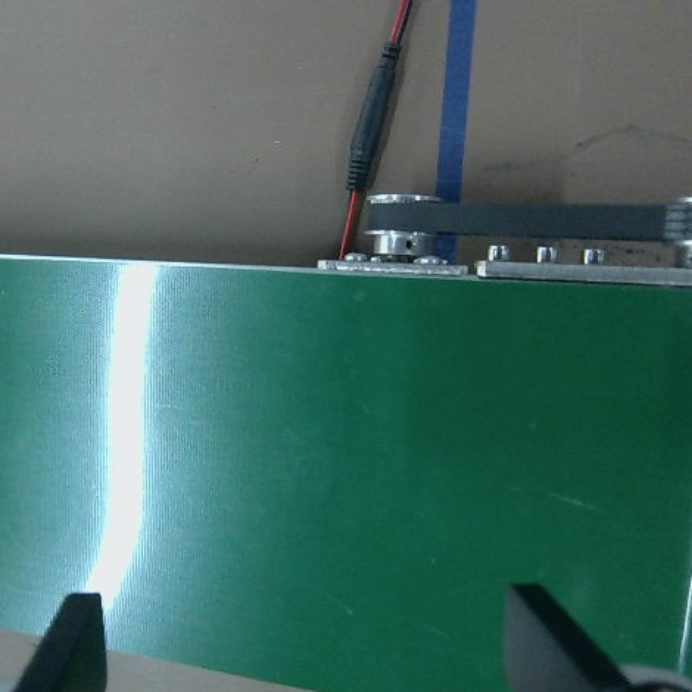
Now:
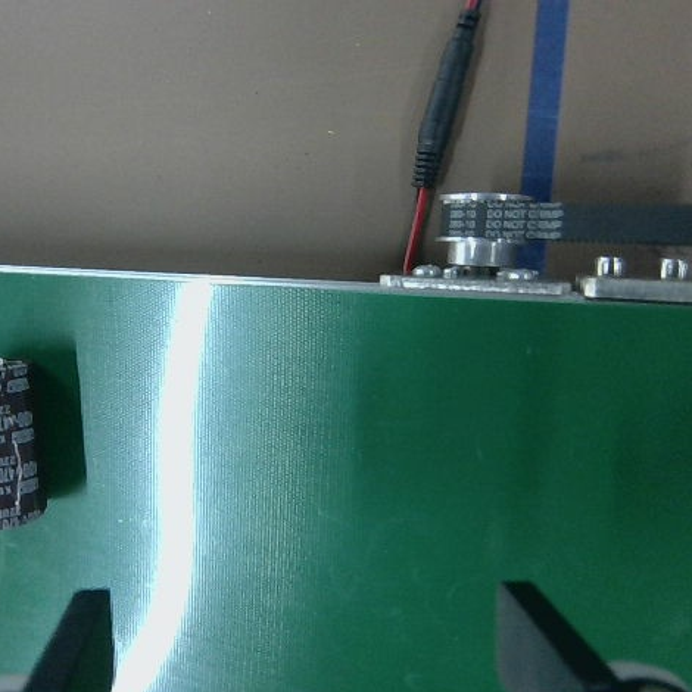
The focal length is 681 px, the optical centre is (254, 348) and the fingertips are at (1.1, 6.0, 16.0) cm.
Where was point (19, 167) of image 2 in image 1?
out of view
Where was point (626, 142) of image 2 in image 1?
[519, 155]
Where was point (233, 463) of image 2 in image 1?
[178, 424]
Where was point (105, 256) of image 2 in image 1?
[71, 247]
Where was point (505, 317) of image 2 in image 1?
[414, 293]
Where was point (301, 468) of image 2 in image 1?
[241, 430]
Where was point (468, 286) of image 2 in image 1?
[388, 268]
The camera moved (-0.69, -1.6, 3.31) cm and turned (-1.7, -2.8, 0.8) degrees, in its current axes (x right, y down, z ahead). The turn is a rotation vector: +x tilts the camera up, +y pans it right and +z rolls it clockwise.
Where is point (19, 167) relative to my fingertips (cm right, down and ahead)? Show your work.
Same point in image 1: out of view, so can't triangulate
Estimated depth ≈ 30.3 cm
Right of the camera = (x - centre x) · depth / focal length = (19 - 254) · 30.3 / 681 = -10.5 cm
Down from the camera = (y - centre y) · depth / focal length = (167 - 348) · 30.3 / 681 = -8.1 cm
From the fingertips = (right, down, depth) - fingertips = (-10.5, -8.1, 30.3) - (1.1, 6.0, 16.0) = (-11.6, -14.1, 14.3) cm
Between the fingers? no
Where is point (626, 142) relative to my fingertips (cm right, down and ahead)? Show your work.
Same point in image 1: (519, 155)
Lens distortion: small
Corrected for the turn = (519, 155) rotated by (1.7, 2.8, -0.8) degrees = (558, 125)
Disparity in x = 558 - 626 = -68 px
Pixels from centre = 558 - 254 = 304 px
Depth = (focal length · move right - pixels from centre · move ahead) / disparity = (681 · (-0.69) - 304 · 3.31) / (-68) = (-469.89 - 1006.24) / (-68) = -1476.13 / (-68) = 21.7 cm
Right of the camera = (x - centre x) · depth / focal length = (626 - 254) · 21.7 / 681 = 11.9 cm
Down from the camera = (y - centre y) · depth / focal length = (142 - 348) · 21.7 / 681 = -6.6 cm
From the fingertips = (right, down, depth) - fingertips = (11.9, -6.6, 21.7) - (1.1, 6.0, 16.0) = (10.8, -12.6, 5.7) cm
Between the fingers? no
